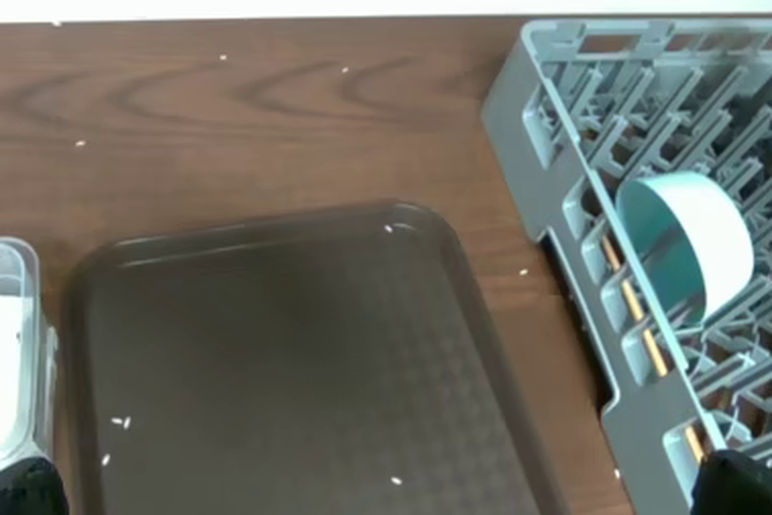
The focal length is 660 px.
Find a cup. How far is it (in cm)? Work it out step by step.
Location: (681, 214)
Edges: (661, 176), (722, 305)
Span in pixels = sqrt((722 - 661)**2 + (305 - 176)**2) = 143 px
True span ~ 9.7 cm
Distance = focal length * true span / span in pixels = 660 * 9.7 / 143 = 44.8 cm
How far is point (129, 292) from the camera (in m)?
0.476
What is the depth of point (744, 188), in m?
0.620
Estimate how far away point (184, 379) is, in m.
0.450
